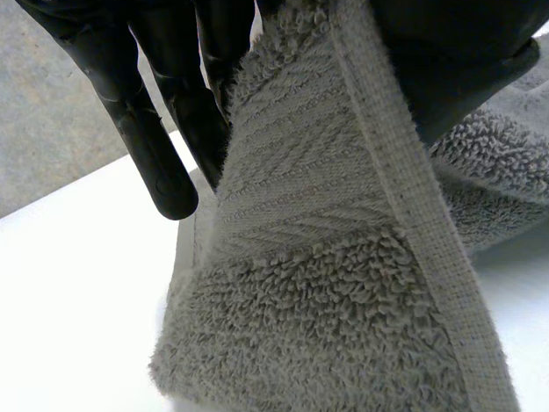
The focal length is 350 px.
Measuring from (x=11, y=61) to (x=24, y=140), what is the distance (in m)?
0.12

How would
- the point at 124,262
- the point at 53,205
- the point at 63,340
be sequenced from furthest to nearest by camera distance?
the point at 53,205
the point at 124,262
the point at 63,340

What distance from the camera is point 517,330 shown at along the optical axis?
0.717ft

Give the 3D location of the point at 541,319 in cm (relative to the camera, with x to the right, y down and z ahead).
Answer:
(17.2, 7.3, 21.9)

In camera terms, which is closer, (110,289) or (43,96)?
(110,289)

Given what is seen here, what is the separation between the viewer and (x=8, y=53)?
50.4 centimetres

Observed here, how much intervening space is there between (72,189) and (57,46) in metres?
0.22

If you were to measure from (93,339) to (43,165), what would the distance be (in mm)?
386

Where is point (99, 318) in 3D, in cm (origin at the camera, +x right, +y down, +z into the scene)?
(-16.9, 10.9, 33.1)

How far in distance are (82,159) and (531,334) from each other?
64.3 centimetres

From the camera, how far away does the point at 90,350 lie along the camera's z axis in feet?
1.00

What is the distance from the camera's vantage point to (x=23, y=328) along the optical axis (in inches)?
13.58

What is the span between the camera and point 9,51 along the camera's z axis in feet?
1.65

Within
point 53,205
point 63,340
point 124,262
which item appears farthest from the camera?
point 53,205

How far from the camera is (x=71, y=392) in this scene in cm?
27.6

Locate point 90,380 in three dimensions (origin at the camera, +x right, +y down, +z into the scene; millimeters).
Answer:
(-152, 144, 281)

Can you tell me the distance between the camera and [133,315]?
1.063 feet

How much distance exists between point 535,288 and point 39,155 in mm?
667

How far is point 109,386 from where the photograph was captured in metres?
0.27

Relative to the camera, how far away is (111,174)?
1.865 feet

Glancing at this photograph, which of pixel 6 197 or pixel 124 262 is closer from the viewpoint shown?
pixel 124 262
